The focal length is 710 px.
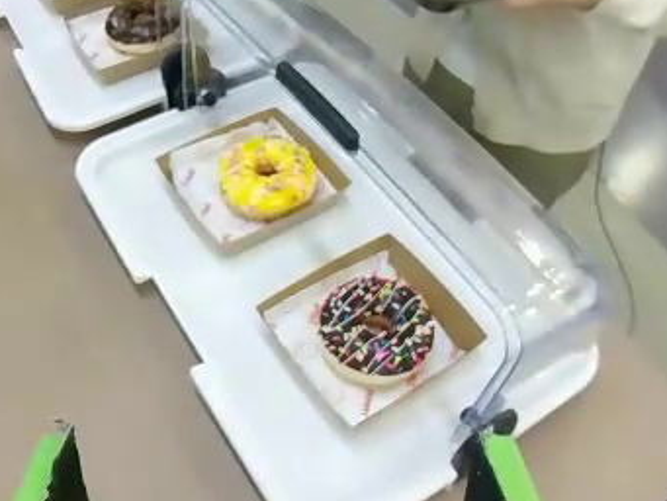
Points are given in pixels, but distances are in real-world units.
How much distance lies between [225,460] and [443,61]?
67.4cm

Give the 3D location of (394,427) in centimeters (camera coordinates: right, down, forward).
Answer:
(4.9, 13.8, 54.4)

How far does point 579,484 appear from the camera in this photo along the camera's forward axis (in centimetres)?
53.3

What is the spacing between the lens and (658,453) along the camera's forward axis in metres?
0.553

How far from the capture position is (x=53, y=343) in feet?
1.868

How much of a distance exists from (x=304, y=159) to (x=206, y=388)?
0.247 metres

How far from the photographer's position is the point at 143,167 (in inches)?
26.96

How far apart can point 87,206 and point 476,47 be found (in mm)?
553

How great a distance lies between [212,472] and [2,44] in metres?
0.623

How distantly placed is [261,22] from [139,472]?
36.7 cm

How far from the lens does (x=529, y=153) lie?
0.984 m

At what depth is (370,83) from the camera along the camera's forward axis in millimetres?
509

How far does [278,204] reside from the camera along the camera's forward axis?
25.25 inches

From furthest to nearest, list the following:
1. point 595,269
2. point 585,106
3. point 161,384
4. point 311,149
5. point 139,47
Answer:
1. point 585,106
2. point 139,47
3. point 311,149
4. point 161,384
5. point 595,269

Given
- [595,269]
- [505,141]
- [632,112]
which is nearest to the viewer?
[595,269]

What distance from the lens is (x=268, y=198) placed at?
25.23 inches

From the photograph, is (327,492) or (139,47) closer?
(327,492)

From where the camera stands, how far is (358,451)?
0.530 m

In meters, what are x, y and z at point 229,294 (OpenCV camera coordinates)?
(-0.089, 0.038, 0.607)

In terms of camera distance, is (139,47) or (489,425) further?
(139,47)

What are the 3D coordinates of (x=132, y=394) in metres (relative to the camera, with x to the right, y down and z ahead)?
(-0.161, 0.117, 0.549)

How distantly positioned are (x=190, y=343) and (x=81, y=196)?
208mm

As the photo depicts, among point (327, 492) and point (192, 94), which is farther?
point (192, 94)
